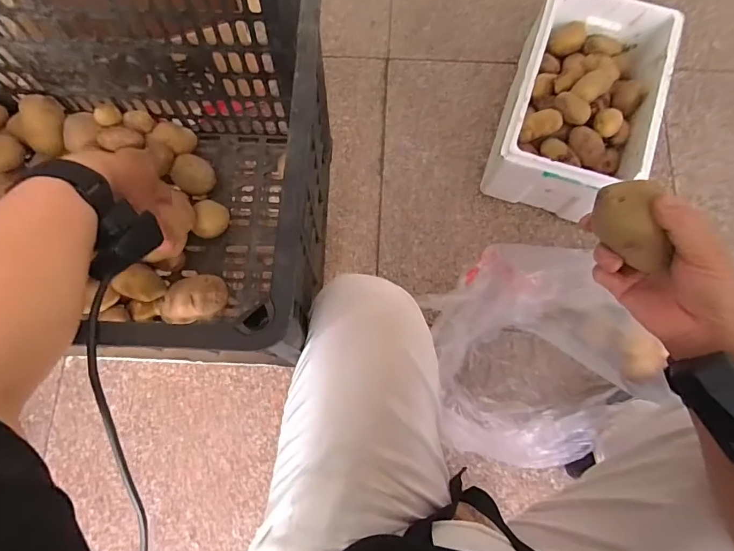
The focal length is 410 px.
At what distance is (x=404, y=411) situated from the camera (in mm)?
388

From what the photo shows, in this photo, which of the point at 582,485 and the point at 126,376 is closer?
the point at 582,485

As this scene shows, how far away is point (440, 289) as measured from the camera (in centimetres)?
82.9

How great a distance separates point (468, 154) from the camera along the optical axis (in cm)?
90.7

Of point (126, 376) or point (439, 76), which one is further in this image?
point (439, 76)

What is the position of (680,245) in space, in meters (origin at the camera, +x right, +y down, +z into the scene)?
(0.221, -0.021, 0.303)

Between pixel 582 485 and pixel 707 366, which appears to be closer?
pixel 707 366

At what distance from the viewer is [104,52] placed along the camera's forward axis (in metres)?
0.449

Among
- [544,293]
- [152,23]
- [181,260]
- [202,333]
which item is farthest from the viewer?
[544,293]

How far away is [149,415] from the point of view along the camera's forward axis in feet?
2.553

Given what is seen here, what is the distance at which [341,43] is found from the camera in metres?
0.998

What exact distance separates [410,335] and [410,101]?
70.3cm

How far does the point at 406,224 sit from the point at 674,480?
23.52 inches

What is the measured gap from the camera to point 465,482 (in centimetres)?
75.4

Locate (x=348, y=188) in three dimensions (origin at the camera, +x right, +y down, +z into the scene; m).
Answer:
(-0.041, -0.186, 0.884)

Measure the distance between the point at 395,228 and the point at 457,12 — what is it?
0.592 metres

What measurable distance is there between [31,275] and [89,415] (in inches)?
28.04

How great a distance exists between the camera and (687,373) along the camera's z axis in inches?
11.08

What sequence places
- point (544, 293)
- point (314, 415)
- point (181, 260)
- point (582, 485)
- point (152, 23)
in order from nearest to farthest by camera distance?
1. point (314, 415)
2. point (152, 23)
3. point (582, 485)
4. point (181, 260)
5. point (544, 293)

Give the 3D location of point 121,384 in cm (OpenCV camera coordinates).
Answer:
(-48.8, 21.6, 79.0)

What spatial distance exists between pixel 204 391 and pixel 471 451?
0.513m

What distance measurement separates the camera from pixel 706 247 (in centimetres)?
29.4

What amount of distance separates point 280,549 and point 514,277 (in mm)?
564
